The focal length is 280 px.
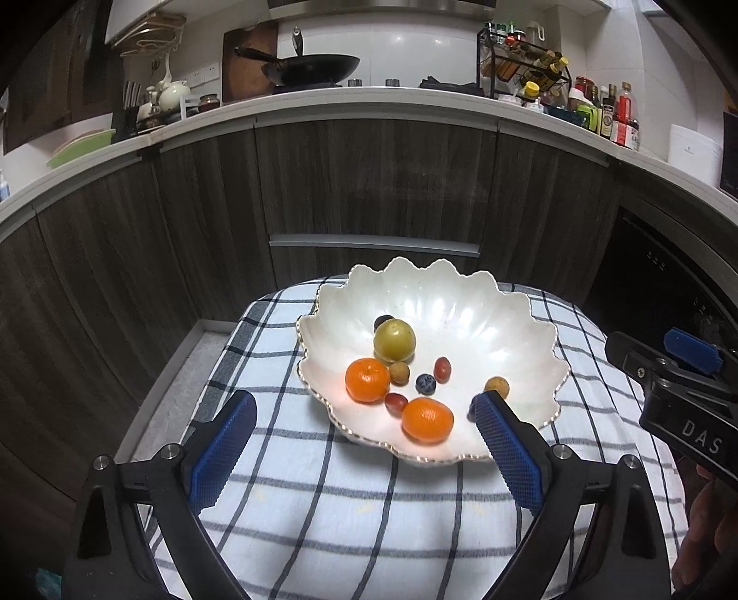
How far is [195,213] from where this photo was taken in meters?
0.712

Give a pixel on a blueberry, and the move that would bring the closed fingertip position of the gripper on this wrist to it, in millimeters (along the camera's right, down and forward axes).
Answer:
(425,384), offset (62, 37, 148)

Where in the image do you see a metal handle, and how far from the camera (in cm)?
[374,245], 72.8 cm

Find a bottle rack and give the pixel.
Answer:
(519, 61)

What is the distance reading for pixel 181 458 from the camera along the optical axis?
0.062m

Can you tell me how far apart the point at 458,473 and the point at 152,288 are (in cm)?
93.4

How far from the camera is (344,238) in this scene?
734mm

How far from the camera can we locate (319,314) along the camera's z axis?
1.005 ft

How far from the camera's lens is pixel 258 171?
631mm

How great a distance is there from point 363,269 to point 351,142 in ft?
1.323

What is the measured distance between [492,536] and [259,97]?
1.443m

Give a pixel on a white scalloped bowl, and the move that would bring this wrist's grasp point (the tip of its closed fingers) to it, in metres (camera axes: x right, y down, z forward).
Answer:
[508,319], offset (0.183, -0.029, 0.199)

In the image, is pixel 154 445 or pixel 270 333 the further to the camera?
pixel 154 445

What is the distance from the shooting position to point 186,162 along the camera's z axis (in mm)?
608

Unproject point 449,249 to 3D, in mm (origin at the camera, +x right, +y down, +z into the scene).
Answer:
(223, -172, 712)

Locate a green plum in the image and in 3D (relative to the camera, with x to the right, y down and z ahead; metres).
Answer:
(395, 340), at (0.032, 0.028, 0.297)

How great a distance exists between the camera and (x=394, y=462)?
23.2 centimetres

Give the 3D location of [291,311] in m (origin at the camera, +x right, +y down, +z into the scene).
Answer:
(-0.105, -0.004, 0.397)

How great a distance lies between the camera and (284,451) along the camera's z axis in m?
0.236

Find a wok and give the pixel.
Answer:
[314, 69]

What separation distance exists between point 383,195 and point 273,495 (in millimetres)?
647

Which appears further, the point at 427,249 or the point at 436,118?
the point at 427,249

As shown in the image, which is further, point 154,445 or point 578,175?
point 154,445
